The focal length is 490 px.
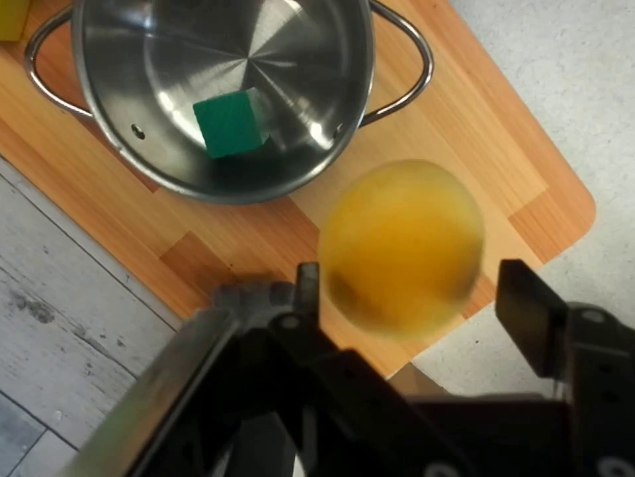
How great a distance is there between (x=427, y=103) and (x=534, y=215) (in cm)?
10.1

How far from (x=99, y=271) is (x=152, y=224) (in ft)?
0.138

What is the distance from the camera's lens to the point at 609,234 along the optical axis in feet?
2.921

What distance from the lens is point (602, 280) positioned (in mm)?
921

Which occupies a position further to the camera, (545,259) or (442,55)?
(545,259)

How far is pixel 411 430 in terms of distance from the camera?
0.076 m

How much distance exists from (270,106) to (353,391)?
0.217 metres

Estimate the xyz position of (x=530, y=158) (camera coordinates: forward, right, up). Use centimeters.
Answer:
(29.2, 13.1, 4.9)

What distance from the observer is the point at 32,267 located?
0.863ft

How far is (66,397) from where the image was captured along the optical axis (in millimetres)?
229

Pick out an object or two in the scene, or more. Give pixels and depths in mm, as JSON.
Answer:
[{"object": "steel pot", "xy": [227, 179], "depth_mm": 257}, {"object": "green block", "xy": [230, 125], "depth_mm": 256}]

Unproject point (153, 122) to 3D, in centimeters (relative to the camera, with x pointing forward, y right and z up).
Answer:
(25.8, -8.5, 6.1)

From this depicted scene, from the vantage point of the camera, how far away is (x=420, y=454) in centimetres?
7.1

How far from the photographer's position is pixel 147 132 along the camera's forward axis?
0.829 feet

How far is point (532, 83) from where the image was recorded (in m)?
0.806

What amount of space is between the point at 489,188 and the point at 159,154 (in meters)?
0.195

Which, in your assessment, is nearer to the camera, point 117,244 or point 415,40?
point 415,40

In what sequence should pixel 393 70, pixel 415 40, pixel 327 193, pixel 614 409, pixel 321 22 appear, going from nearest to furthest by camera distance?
pixel 614 409 < pixel 415 40 < pixel 321 22 < pixel 393 70 < pixel 327 193
